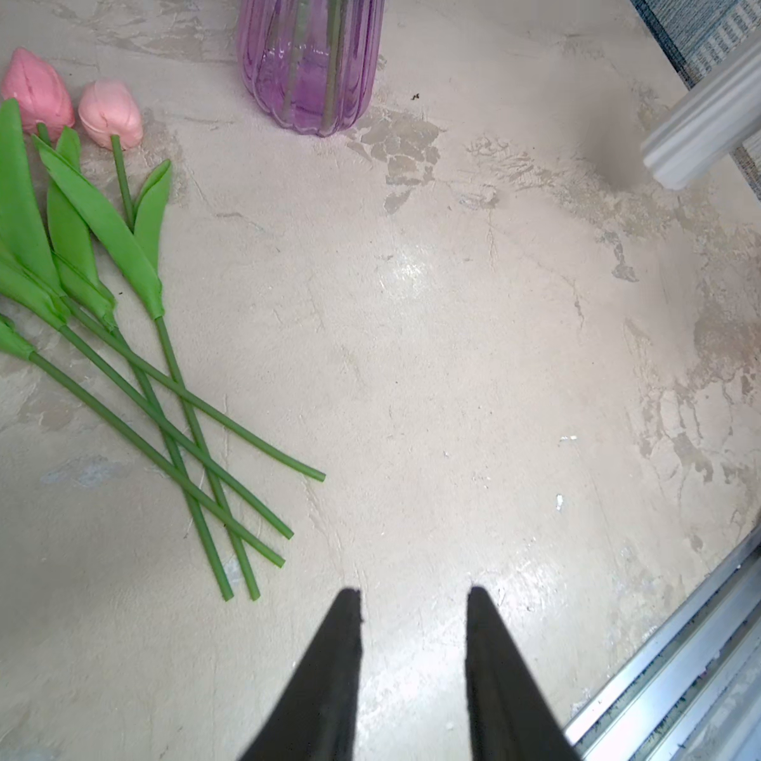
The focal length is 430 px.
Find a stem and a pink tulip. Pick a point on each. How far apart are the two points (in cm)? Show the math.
Stem: at (38, 360), depth ≈ 23.5 cm
Pink tulip: at (33, 83), depth ≈ 25.4 cm
Difference in the image plane ≈ 15.7 cm
Depth difference = 25.4 − 23.5 = 1.9 cm
Total distance = √(difference in the image plane² + depth difference²) = √(15.7² + 1.9²) = 15.8 cm
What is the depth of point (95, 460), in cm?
23.3
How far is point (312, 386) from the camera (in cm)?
28.7
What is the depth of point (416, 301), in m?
0.336
